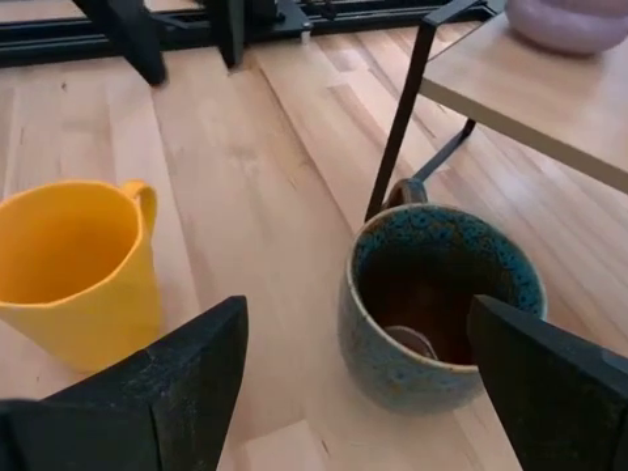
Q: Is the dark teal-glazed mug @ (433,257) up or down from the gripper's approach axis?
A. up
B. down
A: B
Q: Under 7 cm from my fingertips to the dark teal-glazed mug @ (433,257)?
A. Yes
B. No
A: B
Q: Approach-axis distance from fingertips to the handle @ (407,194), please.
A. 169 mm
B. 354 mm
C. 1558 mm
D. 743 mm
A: A
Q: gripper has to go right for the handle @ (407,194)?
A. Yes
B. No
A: A
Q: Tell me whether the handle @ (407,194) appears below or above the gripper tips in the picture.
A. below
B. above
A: B
